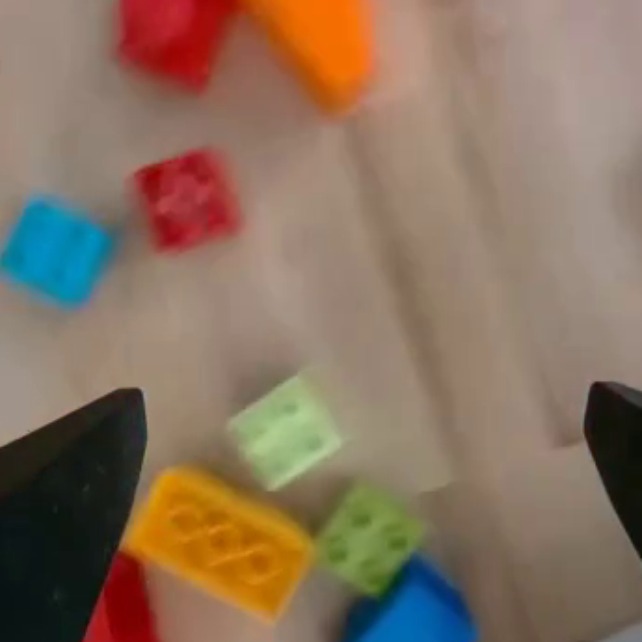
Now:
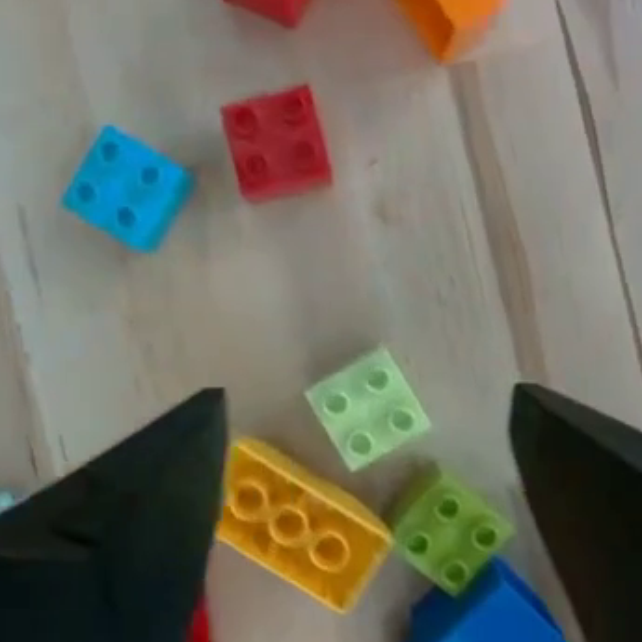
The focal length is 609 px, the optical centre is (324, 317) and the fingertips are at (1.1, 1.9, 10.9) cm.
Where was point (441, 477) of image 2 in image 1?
[358, 490]
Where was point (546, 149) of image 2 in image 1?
[432, 188]
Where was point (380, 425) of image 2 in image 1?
[295, 447]
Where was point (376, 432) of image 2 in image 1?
[292, 454]
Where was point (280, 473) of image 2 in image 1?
[210, 498]
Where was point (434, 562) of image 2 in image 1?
[355, 569]
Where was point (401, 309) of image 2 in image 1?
[312, 342]
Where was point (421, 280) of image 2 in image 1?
[328, 312]
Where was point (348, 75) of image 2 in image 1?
[252, 133]
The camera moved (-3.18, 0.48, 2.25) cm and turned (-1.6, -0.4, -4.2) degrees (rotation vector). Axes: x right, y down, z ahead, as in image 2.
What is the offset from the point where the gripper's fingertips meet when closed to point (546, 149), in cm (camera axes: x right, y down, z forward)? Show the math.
Match in image 1: (432, 188)
Lens distortion: small
Without the rotation = (432, 188) rotated by (1.6, 0.4, 4.2) degrees = (447, 178)
Shift in x = 447 - 546 = -99 px
Pixels from centre = 447 - 324 = 123 px
Depth = (focal length * move right - pixels from centre * move ahead) / shift = (609 * (-3.18) - 123 * 2.25) / (-99) = (-1936.62 - 276.75) / (-99) = -2213.37 / (-99) = 22.4 cm
Right of the camera = (x - centre x) * depth / focal length = (546 - 324) * 22.4 / 609 = 8.2 cm
Down from the camera = (y - centre y) * depth / focal length = (149 - 317) * 22.4 / 609 = -6.2 cm
From the fingertips = (right, down, depth) - fingertips = (8.2, -6.2, 22.4) - (1.1, 1.9, 10.9) = (7.1, -8.1, 11.5) cm
Between the fingers? no
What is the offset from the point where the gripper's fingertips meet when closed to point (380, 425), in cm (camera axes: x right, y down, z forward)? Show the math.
Match in image 1: (295, 447)
Lens distortion: small
Without the rotation = (295, 447) rotated by (1.6, 0.4, 4.2) degrees = (291, 427)
Shift in x = 291 - 380 = -89 px
Pixels from centre = 291 - 324 = -33 px
Depth = (focal length * move right - pixels from centre * move ahead) / shift = (609 * (-3.18) - (-33) * 2.25) / (-89) = (-1936.62 - (-74.25)) / (-89) = -1862.37 / (-89) = 20.9 cm
Right of the camera = (x - centre x) * depth / focal length = (380 - 324) * 20.9 / 609 = 1.9 cm
Down from the camera = (y - centre y) * depth / focal length = (425 - 317) * 20.9 / 609 = 3.7 cm
From the fingertips = (right, down, depth) - fingertips = (1.9, 3.7, 20.9) - (1.1, 1.9, 10.9) = (0.8, 1.8, 10.0) cm
Between the fingers? no
